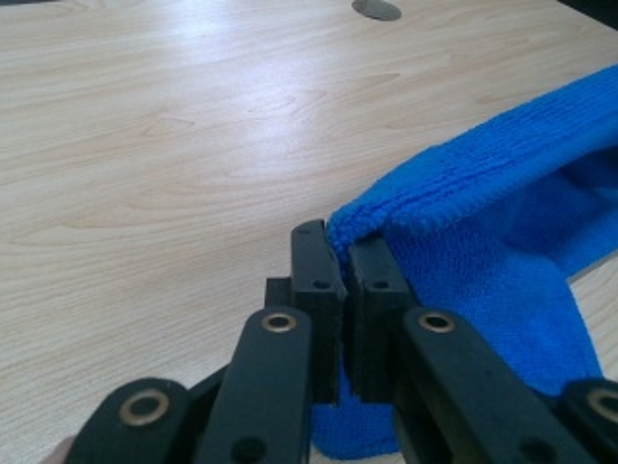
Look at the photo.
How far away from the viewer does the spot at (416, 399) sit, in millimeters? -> Roughly 70 mm.
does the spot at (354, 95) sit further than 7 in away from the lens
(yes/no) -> yes
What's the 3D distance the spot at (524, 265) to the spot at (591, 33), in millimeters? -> Just about 381 mm.
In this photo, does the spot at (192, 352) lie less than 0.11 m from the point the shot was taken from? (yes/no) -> no
